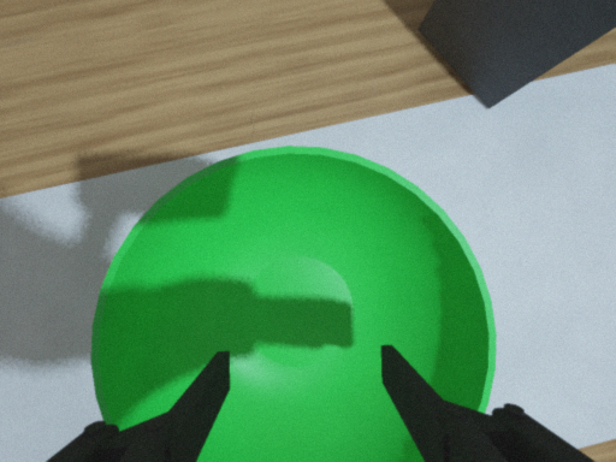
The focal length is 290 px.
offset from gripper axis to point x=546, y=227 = Right 14.4 cm, then up 6.2 cm.
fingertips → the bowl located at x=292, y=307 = 4.0 cm.
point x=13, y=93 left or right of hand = Left.
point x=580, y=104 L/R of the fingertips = Right.
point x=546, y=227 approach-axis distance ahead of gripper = 4.2 cm.
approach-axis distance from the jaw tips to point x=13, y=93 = 3.8 cm.
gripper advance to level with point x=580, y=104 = 4.2 cm.
